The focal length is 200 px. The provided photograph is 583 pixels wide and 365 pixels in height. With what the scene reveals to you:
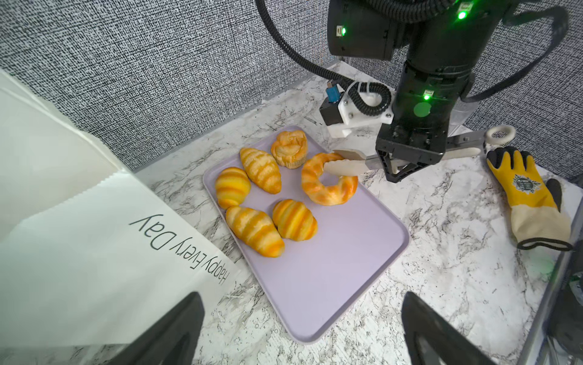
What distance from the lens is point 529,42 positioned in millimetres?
434

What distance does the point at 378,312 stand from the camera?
1.055 ft

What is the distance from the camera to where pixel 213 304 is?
31.0 centimetres

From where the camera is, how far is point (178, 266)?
21.7cm

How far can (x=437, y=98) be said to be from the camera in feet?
0.615

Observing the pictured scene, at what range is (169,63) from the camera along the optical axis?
0.439 metres

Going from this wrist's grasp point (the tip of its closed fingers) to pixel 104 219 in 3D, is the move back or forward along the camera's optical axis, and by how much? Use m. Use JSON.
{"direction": "forward", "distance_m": 0.043}

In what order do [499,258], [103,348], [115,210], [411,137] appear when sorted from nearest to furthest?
[115,210], [411,137], [103,348], [499,258]

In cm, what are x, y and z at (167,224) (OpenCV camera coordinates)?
(-11.9, 3.1, 18.1)

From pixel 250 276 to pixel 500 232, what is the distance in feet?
1.561

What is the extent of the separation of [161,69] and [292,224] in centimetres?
41.9

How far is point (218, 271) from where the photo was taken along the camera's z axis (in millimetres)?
285

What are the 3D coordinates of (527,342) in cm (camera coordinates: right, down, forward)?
(33.6, 21.5, 29.8)

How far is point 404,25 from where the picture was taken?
0.167m

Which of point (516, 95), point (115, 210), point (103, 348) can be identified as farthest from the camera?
point (516, 95)

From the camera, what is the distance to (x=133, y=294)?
7.02 inches

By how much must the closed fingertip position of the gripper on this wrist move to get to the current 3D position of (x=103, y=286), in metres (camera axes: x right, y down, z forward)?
(-0.148, 0.018, 0.058)

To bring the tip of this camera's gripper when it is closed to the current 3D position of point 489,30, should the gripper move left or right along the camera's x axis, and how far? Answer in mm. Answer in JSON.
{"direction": "right", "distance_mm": 139}

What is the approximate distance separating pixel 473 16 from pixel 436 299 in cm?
35.3

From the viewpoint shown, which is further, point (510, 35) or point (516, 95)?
point (516, 95)

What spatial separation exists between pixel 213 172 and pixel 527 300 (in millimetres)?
615

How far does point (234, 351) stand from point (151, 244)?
0.219 m

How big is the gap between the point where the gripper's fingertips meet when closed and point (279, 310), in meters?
0.265

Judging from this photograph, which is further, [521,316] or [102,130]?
[102,130]

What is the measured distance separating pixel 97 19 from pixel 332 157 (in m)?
0.453

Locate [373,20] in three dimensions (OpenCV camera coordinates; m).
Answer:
(0.061, -0.131, 0.171)

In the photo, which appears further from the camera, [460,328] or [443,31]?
[460,328]
